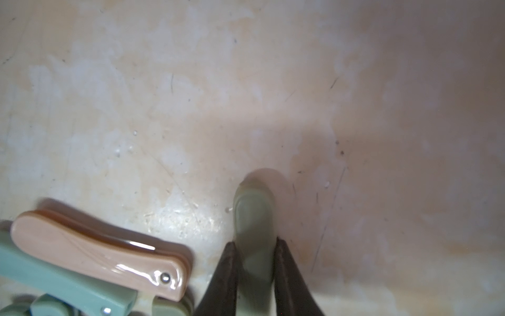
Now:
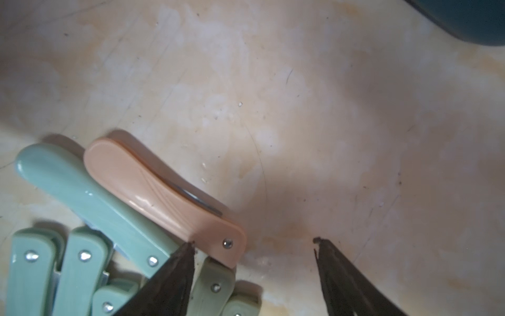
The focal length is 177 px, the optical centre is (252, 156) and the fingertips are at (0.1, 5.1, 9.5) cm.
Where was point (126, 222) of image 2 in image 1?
[69, 283]
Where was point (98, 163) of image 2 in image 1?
[24, 239]
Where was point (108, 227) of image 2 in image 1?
[57, 292]
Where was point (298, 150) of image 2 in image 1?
[210, 158]
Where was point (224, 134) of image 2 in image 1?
[132, 168]
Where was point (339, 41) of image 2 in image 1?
[211, 18]
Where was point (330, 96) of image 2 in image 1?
[224, 85]
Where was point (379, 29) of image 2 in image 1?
out of view
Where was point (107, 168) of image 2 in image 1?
[33, 240]
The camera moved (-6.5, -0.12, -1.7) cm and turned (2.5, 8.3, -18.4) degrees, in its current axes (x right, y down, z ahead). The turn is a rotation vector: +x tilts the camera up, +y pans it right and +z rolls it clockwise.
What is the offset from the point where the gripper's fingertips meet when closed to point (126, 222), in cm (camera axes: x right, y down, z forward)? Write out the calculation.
Same point in image 1: (69, 283)
Lens distortion: small
Without the rotation = (69, 283) rotated by (-2.5, -8.3, 18.4) degrees = (-44, 238)
Disparity in x = -44 - 126 = -170 px
Pixels from centre = -44 - 252 = -296 px
Depth = (focal length × move right - pixels from centre × move ahead) / disparity = (177 × (-6.5) - (-296) × (-1.7)) / (-170) = (-1150.5 - 503.2) / (-170) = -1653.7 / (-170) = 9.7 cm
Right of the camera ≈ -6.9 cm
Down from the camera ≈ 3.4 cm
Offset = (right, down, depth) - fingertips = (-6.9, 3.4, 9.7) - (0.1, 5.1, 9.5) = (-7.0, -1.7, 0.2) cm
If I closed now, would that point be between the fingertips? no
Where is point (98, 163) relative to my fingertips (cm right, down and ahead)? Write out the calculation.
Same point in image 1: (24, 239)
Lens distortion: small
Without the rotation = (24, 239) rotated by (-2.5, -8.3, 18.4) degrees = (-87, 168)
Disparity in x = -87 - 98 = -185 px
Pixels from centre = -87 - 252 = -339 px
Depth = (focal length × move right - pixels from centre × move ahead) / disparity = (177 × (-6.5) - (-339) × (-1.7)) / (-185) = (-1150.5 - 576.3) / (-185) = -1726.8 / (-185) = 9.3 cm
Right of the camera = (x - centre x) × depth / focal length = (98 - 252) × 9.3 / 177 = -8.1 cm
Down from the camera = (y - centre y) × depth / focal length = (163 - 156) × 9.3 / 177 = 0.4 cm
Offset = (right, down, depth) - fingertips = (-8.1, 0.4, 9.3) - (0.1, 5.1, 9.5) = (-8.2, -4.7, -0.2) cm
If I closed now, would that point be between the fingertips? no
